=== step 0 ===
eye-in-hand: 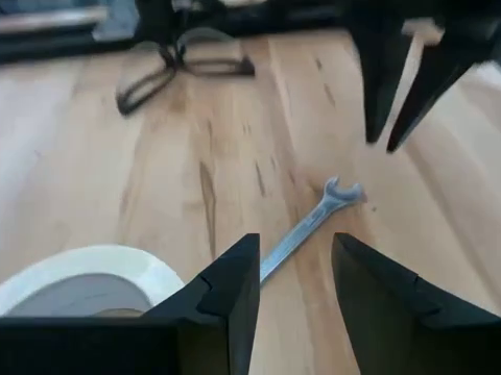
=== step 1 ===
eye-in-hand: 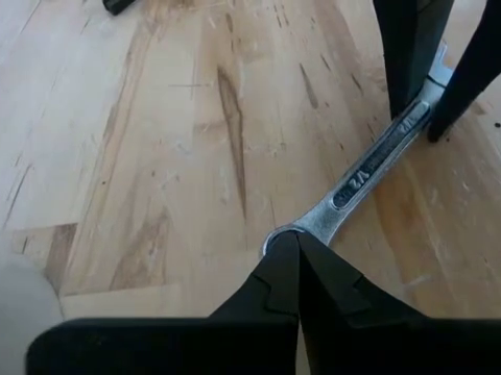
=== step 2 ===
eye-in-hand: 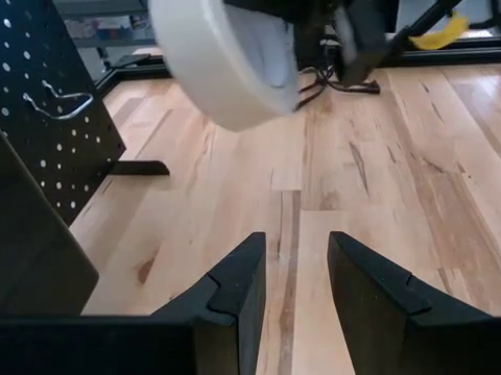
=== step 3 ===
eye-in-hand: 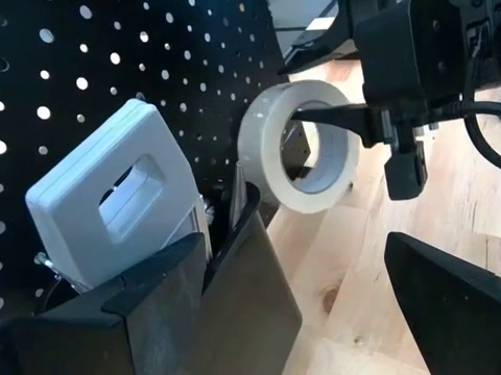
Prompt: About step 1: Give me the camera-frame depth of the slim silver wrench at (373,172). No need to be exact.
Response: 12 cm.

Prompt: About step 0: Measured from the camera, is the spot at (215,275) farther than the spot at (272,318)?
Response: Nope.

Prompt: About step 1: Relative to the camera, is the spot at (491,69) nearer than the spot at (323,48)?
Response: Yep.

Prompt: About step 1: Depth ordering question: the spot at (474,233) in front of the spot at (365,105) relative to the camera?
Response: Yep.

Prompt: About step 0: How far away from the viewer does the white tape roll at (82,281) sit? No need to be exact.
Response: 17 cm.

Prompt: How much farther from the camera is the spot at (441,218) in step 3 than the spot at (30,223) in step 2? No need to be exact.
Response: 14 cm.

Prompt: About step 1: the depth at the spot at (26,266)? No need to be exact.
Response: 13 cm.

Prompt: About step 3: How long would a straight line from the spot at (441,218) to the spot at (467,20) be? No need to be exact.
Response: 20 cm.

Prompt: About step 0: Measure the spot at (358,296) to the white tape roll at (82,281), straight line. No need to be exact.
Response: 14 cm.

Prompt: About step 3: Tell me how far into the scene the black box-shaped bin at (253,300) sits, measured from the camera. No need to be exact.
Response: 17 cm.

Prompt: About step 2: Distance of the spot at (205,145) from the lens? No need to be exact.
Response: 45 cm.

